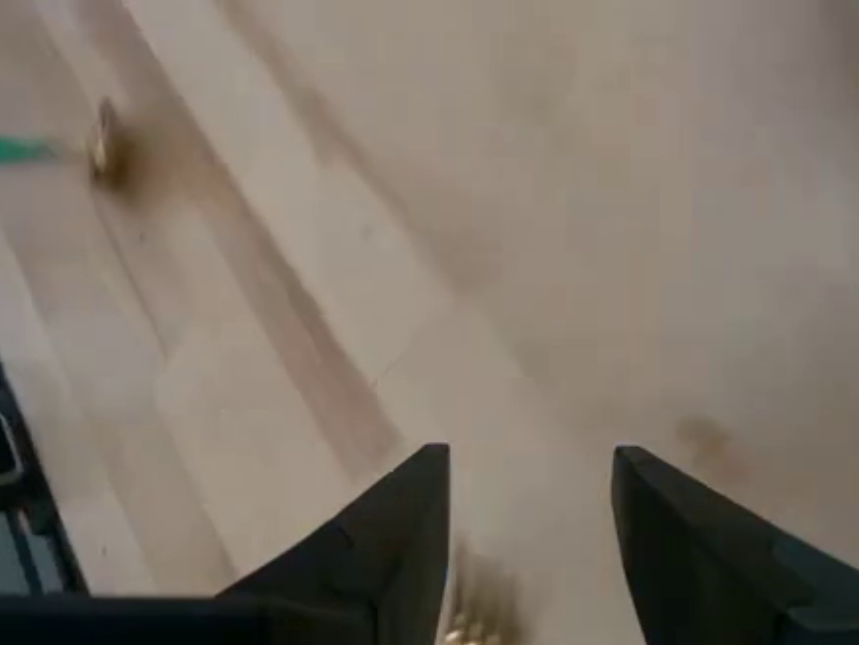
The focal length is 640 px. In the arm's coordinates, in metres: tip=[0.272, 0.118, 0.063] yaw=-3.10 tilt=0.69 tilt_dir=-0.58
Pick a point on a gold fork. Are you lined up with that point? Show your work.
Gold fork: pixel (482, 632)
Spot straight below the gripper: (662, 433)
Offset right in the picture ≈ -0.053 m
Offset up in the picture ≈ -0.063 m
Picture right, in the arm's axes = (cos(yaw), sin(yaw)) = (cos(-3.10), sin(-3.10)) = (-0.999, -0.042)
Picture up, in the arm's axes = (-sin(yaw), cos(yaw)) = (0.042, -0.999)
Move = offset right × picture right + offset up × picture up = -0.053 × (-0.999, -0.042) + (-0.063) × (0.042, -0.999) = (0.050, 0.065) m
Target = tip + move = (0.272, 0.118) + (0.050, 0.065) = (0.322, 0.183) m
Distance to move = √(0.050² + 0.065²) = 0.082 m
Lined up (within 0.02 m)? 0.082 ≥ 0.02, so no
